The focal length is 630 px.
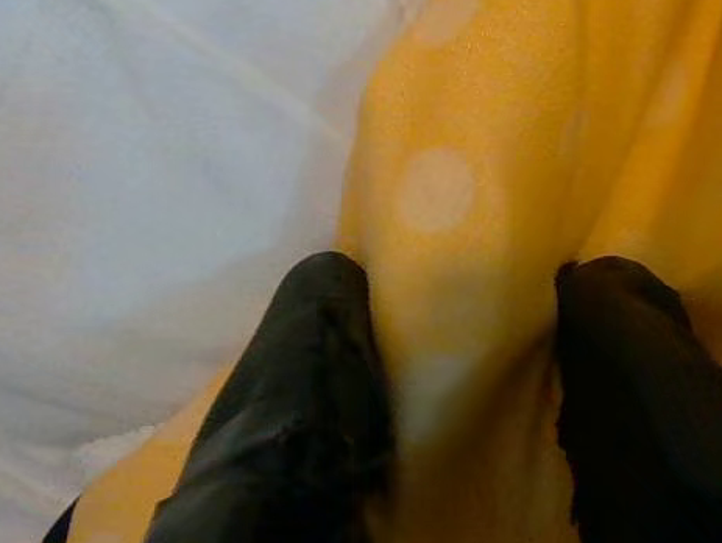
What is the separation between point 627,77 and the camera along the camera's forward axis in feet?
0.26

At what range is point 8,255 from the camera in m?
0.12

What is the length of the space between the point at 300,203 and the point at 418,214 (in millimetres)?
38

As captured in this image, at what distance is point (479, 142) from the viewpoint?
0.07m

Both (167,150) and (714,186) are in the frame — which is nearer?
(714,186)

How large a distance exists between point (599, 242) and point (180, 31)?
0.239ft

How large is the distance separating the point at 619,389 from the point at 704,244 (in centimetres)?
3.2

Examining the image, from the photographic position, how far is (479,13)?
0.08 metres

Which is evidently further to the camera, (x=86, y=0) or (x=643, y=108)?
(x=86, y=0)

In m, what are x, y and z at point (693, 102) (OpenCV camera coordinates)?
(0.045, -0.023, 0.082)

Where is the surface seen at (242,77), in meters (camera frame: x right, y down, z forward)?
(-0.019, -0.032, 0.103)

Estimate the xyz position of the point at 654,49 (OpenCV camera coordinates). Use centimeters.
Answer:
(3.9, -2.9, 7.9)

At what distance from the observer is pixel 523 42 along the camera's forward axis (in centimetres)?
7.4

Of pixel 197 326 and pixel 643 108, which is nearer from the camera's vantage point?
pixel 643 108

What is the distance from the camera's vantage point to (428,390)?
7.2cm

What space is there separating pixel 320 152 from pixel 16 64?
53 millimetres

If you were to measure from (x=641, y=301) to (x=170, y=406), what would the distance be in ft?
0.29

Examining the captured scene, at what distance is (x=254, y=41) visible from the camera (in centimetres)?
10.1

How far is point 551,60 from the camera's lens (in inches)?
2.90

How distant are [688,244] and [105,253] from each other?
9.6 centimetres

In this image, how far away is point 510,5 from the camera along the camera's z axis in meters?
0.08
